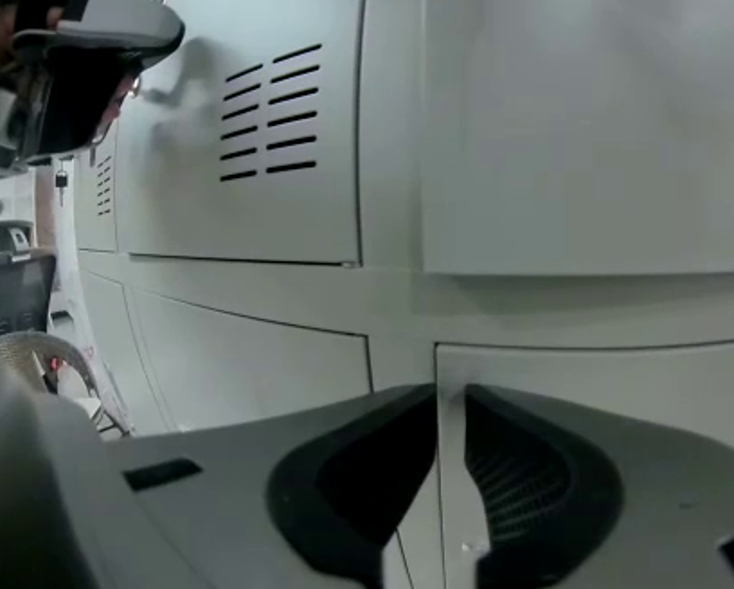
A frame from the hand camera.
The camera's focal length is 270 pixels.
### How much distance separates the camera from pixel (420,260) (centimeters)?
about 9.9 centimetres

### Compare the depth of pixel (617,53) and the locker door seen at (650,377); which is closer to the camera?
pixel (617,53)

### Work out how far pixel (306,35) is from the camera's viewpoint. Report lengths in centimeters.
about 9.7 centimetres

### Which is at less depth: pixel (468,343) or pixel (211,211)?
pixel (468,343)

